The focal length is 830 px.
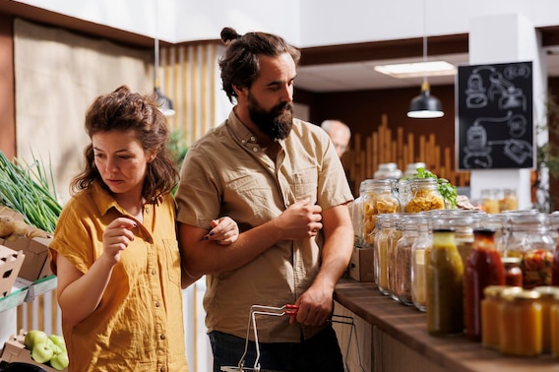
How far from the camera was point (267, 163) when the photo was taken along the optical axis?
8.09ft

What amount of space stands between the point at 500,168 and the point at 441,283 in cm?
586

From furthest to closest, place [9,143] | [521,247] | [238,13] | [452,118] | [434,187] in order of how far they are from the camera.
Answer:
[452,118], [238,13], [9,143], [434,187], [521,247]

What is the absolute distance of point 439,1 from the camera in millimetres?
7696

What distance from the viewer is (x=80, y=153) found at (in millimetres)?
7274

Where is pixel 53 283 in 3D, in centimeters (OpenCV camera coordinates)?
(-72, 31, 264)

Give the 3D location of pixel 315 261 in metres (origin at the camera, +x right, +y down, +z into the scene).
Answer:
(0.11, 0.23, 2.47)

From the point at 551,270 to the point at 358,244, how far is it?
1120 millimetres

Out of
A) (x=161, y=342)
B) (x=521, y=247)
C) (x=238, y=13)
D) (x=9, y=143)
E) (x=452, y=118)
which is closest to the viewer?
(x=521, y=247)

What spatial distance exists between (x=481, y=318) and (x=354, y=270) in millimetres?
1153

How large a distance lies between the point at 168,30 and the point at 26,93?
1.62 m

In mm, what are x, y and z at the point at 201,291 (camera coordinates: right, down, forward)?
(-397, 537, 4184)

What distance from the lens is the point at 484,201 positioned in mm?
5835

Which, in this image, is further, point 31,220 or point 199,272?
point 31,220

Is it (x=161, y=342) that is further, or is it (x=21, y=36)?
(x=21, y=36)

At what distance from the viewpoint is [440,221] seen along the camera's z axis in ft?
5.78

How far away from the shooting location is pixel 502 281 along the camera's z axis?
1.51 meters

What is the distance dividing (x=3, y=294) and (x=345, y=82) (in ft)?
29.0

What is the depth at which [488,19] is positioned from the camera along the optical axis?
7.03m

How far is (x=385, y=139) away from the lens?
37.3 feet

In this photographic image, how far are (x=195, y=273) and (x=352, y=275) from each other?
57 centimetres

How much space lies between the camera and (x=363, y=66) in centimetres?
913

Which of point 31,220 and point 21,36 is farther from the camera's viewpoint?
point 21,36
